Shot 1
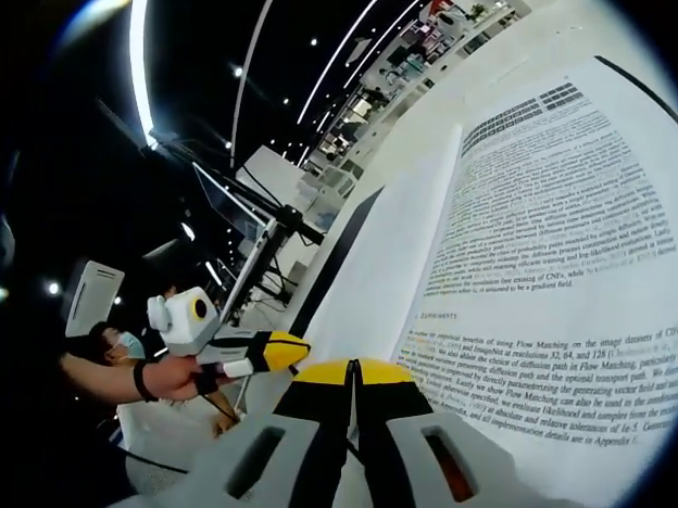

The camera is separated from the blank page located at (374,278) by 20.2 centimeters.
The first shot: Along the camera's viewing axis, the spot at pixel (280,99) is 394.5 centimeters out.
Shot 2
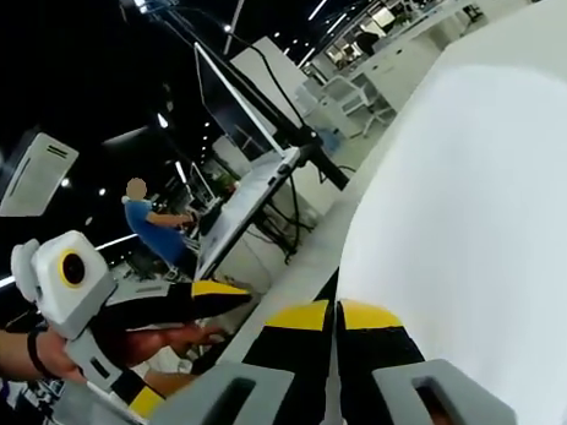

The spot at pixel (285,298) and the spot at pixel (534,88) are 47.5 centimeters apart.
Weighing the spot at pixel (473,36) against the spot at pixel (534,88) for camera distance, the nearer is the spot at pixel (534,88).
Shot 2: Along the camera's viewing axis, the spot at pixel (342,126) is 335.0 centimeters out.
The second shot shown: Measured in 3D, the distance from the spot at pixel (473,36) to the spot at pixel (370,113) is 255.4 centimeters.
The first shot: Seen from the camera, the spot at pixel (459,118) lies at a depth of 25.8 centimeters.
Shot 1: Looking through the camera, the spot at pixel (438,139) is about 28.4 centimeters away.
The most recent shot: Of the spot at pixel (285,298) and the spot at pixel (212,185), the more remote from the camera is the spot at pixel (212,185).
